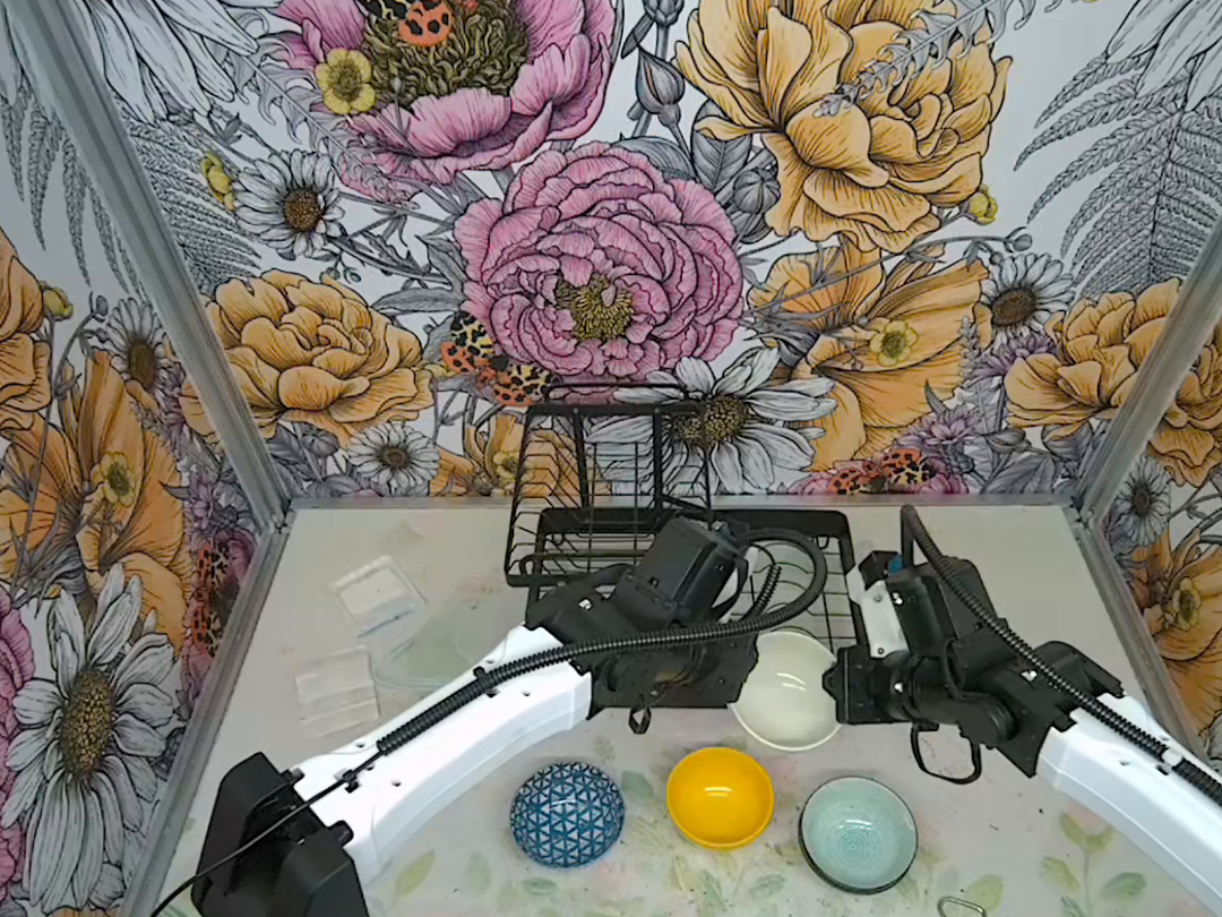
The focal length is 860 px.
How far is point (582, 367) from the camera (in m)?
1.105
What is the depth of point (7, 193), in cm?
76.5
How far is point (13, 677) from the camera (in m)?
0.767
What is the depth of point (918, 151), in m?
0.908
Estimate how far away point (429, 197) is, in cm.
93.9
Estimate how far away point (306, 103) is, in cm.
86.8
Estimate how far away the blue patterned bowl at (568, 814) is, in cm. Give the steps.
Actual span ≈ 11.8 cm
Edges: (517, 789), (618, 840)
Span in the image = √((618 − 517)² + (840 − 789)²) = 113 px
Distance from the camera = focal length × actual span ÷ span in the image = 860 × 11.8 ÷ 113 = 89.8 cm
